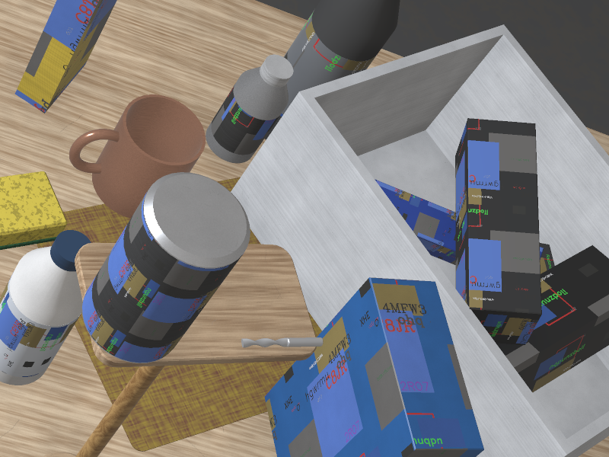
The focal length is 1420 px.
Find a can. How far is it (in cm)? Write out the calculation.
Location: (165, 266)
Endpoints: (118, 239), (210, 297)
Size in the image = √((210 - 118)² + (297 - 239)²) = 109 px
Actual size ≈ 6.4 cm
Distance = focal length × actual size / size in the image = 1420 × 6.4 / 109 = 83.4 cm
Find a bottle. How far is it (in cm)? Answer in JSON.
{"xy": [250, 110], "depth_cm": 138.3}
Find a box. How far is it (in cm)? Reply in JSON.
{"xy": [378, 382], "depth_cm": 112.0}
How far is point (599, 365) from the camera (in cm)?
150.4
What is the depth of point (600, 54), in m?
2.915
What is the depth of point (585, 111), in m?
2.786
